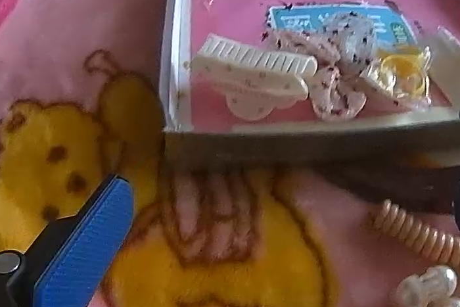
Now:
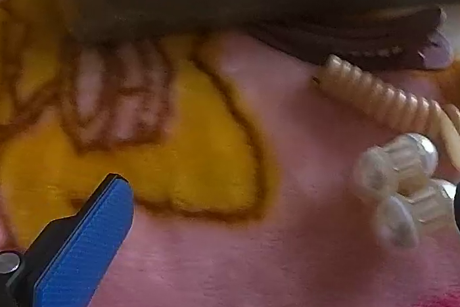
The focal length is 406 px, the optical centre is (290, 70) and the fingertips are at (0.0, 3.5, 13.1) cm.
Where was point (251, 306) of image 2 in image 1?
out of view
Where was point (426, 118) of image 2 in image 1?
[451, 251]
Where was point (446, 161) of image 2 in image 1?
out of view
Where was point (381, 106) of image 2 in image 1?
[419, 241]
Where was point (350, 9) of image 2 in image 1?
[399, 153]
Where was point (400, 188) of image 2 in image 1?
[428, 306]
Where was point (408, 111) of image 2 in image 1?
[438, 246]
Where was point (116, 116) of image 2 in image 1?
[213, 238]
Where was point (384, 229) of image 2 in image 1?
out of view
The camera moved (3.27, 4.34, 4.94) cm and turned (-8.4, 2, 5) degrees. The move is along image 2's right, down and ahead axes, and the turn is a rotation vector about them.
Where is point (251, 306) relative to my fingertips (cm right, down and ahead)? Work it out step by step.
Same point in image 1: out of view, so can't triangulate
Depth by eye ≈ 12.8 cm
Right of the camera ≈ -1.4 cm
Down from the camera ≈ 8.5 cm
From the fingertips = (right, down, depth) − fingertips = (-1.4, 8.5, 12.8) − (0.0, 3.5, 13.1) = (-1.4, 5.0, -0.3) cm
Between the fingers? no
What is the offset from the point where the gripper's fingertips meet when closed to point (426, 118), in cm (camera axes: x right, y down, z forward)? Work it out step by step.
Same point in image 1: (451, 251)
Lens distortion: too large to triangulate
Depth by eye ≈ 16.6 cm
Right of the camera ≈ 5.8 cm
Down from the camera ≈ 2.0 cm
From the fingertips = (right, down, depth) − fingertips = (5.8, 2.0, 16.6) − (0.0, 3.5, 13.1) = (5.8, -1.5, 3.5) cm
Between the fingers? no
